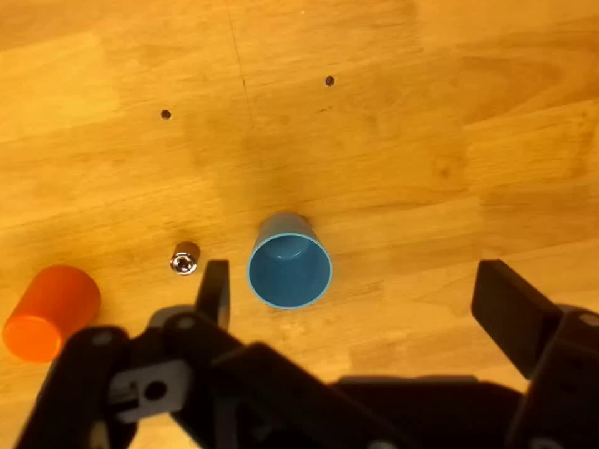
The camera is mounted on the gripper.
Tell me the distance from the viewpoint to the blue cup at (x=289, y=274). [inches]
roughly 18.5 inches
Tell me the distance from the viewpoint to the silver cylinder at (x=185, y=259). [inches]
roughly 18.3 inches
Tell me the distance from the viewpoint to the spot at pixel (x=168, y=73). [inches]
roughly 16.6 inches
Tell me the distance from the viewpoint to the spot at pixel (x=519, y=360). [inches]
roughly 5.4 inches
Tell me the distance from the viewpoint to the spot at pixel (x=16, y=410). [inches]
roughly 21.9 inches
